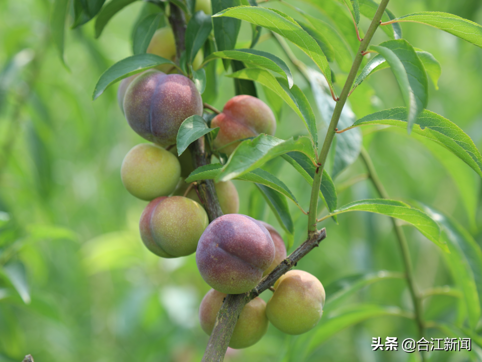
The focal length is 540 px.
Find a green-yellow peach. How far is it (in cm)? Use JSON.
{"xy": [172, 226], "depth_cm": 30.9}
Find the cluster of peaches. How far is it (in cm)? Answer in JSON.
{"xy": [187, 217], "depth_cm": 31.1}
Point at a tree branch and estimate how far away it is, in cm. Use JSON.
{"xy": [242, 299], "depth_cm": 29.2}
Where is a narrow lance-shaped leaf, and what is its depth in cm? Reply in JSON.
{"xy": [398, 213], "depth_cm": 30.5}
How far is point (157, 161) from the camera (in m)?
0.329
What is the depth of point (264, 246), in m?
0.284
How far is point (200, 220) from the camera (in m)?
0.315
